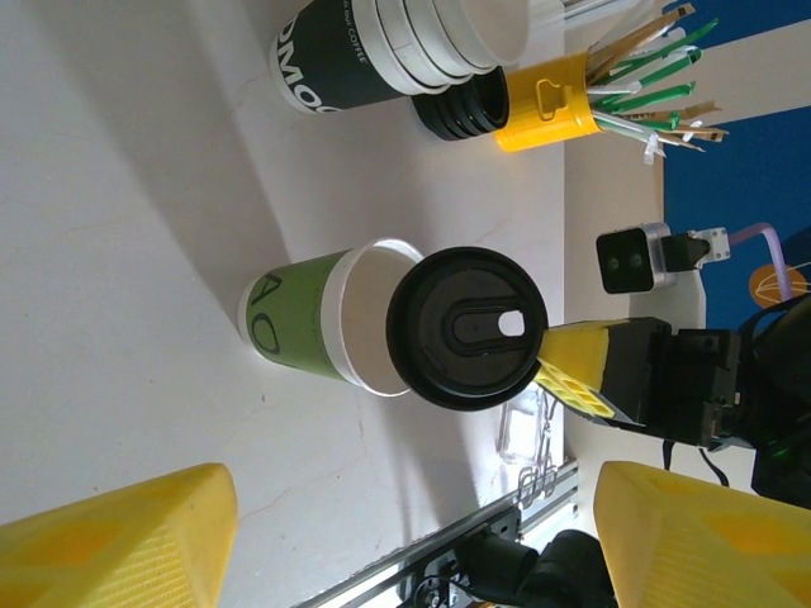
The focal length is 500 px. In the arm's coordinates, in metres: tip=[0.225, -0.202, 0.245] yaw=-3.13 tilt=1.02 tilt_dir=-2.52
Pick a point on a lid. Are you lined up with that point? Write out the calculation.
Lid: at (451, 354)
Where the gripper would land if lowered straight down: (28, 399)
Error right in the picture ≈ 0.141 m
Error up in the picture ≈ 0.018 m
Picture right, in the arm's axes = (cos(yaw), sin(yaw)) = (cos(-3.13), sin(-3.13)) = (-1.000, -0.012)
Picture up, in the arm's axes = (-sin(yaw), cos(yaw)) = (0.012, -1.000)
Move = error right × picture right + error up × picture up = 0.141 × (-1.000, -0.012) + 0.018 × (0.012, -1.000) = (-0.141, -0.020) m
Target = tip + move = (0.225, -0.202) + (-0.141, -0.020) = (0.084, -0.222) m
Distance to move = √((-0.141)² + (-0.020)²) = 0.142 m
Lined up (within 0.02 m)? 0.142 ≥ 0.02, so no
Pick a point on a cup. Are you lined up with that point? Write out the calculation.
Cup: at (311, 316)
Where the gripper would land if lowered straight down: (28, 399)
Error right in the picture ≈ 0.098 m
Error up in the picture ≈ 0.039 m
Picture right, in the arm's axes = (cos(yaw), sin(yaw)) = (cos(-3.13), sin(-3.13)) = (-1.000, -0.012)
Picture up, in the arm's axes = (-sin(yaw), cos(yaw)) = (0.012, -1.000)
Move = error right × picture right + error up × picture up = 0.098 × (-1.000, -0.012) + 0.039 × (0.012, -1.000) = (-0.098, -0.040) m
Target = tip + move = (0.225, -0.202) + (-0.098, -0.040) = (0.127, -0.242) m
Distance to move = √((-0.098)² + (-0.040)²) = 0.106 m
Lined up (within 0.02 m)? 0.106 ≥ 0.02, so no
